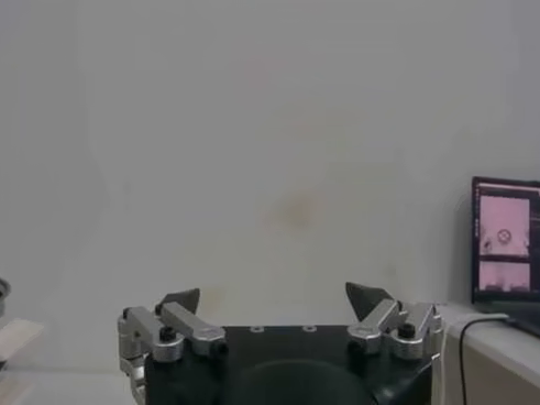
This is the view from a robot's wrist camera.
The scene depth at the spot at pixel (406, 101) is 0.722 m.
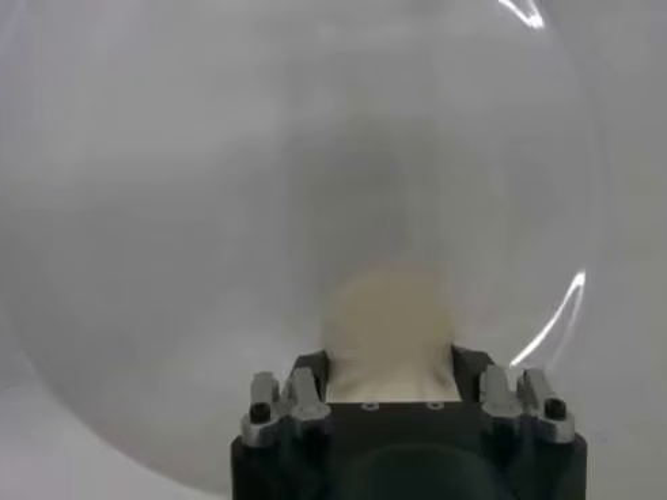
The scene depth at the spot at pixel (548, 366) is 0.262 m.
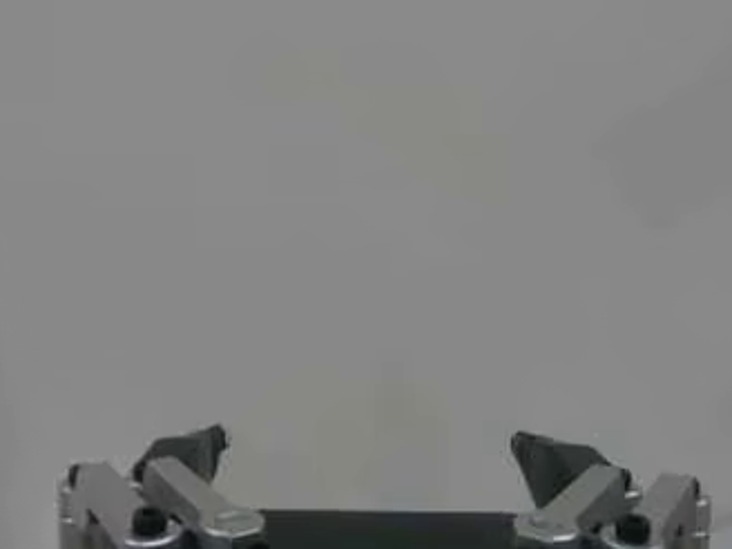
The scene depth at the spot at pixel (14, 1) is 0.668 m.
